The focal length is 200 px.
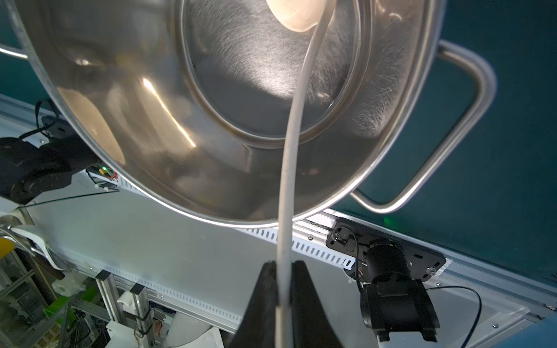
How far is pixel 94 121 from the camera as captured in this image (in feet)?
0.55

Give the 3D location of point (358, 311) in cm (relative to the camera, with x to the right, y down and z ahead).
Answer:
(10.7, 18.2, 26.1)

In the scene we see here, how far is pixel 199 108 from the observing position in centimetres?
28.6

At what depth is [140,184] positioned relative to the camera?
17.6cm

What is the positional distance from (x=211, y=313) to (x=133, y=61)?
683 mm

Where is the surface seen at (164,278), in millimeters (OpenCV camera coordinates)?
(-341, 316, 582)

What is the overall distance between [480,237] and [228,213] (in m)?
0.41

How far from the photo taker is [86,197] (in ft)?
1.60

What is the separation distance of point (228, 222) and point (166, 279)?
1.840ft

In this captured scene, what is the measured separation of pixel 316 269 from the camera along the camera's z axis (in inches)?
16.98

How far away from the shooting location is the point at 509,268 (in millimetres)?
334

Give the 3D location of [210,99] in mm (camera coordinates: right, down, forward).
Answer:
(-104, -94, 300)

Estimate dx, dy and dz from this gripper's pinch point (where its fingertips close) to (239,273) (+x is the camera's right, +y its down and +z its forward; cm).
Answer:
(-9.9, 20.7, 40.0)

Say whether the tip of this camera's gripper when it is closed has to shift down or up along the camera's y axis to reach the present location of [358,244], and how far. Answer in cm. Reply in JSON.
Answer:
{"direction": "down", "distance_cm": 8.7}

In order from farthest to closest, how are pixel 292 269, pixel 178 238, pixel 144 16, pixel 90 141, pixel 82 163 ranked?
pixel 178 238 > pixel 82 163 > pixel 144 16 > pixel 90 141 > pixel 292 269

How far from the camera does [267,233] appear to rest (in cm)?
41.1

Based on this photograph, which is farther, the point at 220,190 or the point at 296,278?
the point at 220,190

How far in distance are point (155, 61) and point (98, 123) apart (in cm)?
9.8

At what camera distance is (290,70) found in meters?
0.27

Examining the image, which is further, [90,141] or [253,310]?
[90,141]

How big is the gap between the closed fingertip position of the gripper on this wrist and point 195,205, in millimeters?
126

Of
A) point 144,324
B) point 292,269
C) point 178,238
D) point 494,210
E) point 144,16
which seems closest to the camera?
point 292,269

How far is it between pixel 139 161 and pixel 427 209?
40.5cm

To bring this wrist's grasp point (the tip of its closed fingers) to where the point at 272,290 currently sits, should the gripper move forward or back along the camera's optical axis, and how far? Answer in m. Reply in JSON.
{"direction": "back", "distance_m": 0.022}

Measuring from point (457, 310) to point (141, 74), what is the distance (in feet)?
2.17

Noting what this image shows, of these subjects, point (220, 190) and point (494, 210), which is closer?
point (220, 190)

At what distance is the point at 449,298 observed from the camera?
15.27 inches
